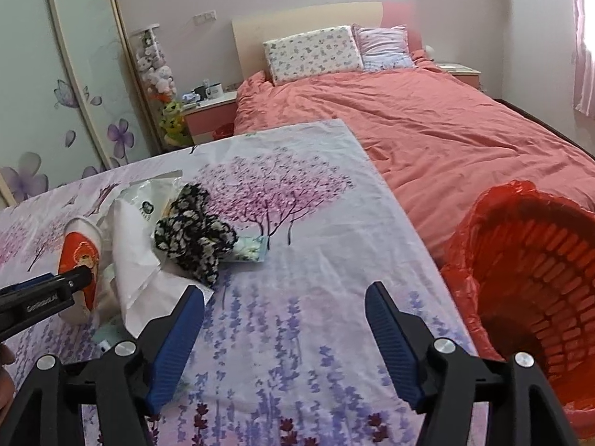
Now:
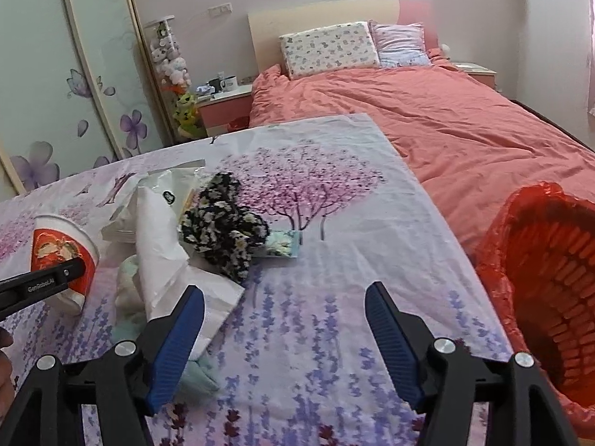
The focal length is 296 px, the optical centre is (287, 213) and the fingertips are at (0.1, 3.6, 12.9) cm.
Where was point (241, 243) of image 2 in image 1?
[209, 249]
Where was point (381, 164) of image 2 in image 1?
[351, 169]
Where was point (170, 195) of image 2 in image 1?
[149, 205]
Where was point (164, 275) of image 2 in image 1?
[137, 280]
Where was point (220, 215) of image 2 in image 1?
[189, 224]
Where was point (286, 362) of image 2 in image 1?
[251, 359]
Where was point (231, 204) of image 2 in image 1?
[198, 213]
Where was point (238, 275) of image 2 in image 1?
[208, 279]
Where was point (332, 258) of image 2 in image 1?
[297, 262]
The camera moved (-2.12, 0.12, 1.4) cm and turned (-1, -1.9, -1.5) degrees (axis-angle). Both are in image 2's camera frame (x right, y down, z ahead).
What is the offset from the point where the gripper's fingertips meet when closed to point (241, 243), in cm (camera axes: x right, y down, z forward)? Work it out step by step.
In image 1: (209, 249)
Lens distortion: too large to triangulate
Depth ≈ 21.1 cm
Right of the camera = (x - centre x) * depth / focal length = (241 - 287) * 21.1 / 296 = -3.3 cm
Down from the camera = (y - centre y) * depth / focal length = (243 - 213) * 21.1 / 296 = 2.1 cm
From the fingertips = (right, down, depth) - fingertips = (-3.3, 2.1, 21.1) - (0.1, 3.6, 12.9) = (-3.4, -1.5, 8.2) cm
Would closing now pinch that exact spot? no
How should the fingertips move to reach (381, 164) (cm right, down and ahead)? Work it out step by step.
In image 1: (351, 169)
Lens distortion: too large to triangulate
Depth ≈ 34.3 cm
Right of the camera ≈ 11.4 cm
Down from the camera ≈ -6.0 cm
From the fingertips = (right, down, depth) - fingertips = (11.4, -6.0, 34.3) - (0.1, 3.6, 12.9) = (11.3, -9.6, 21.4) cm
Would closing now pinch that exact spot? no
